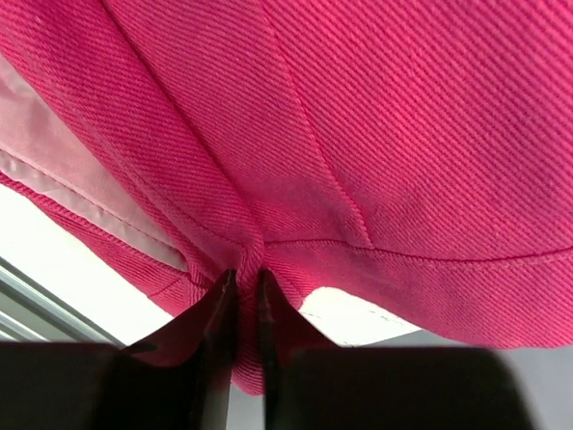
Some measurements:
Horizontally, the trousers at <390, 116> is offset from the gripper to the right.
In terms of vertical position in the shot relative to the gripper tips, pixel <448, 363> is further down.
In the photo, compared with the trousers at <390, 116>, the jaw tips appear lower.
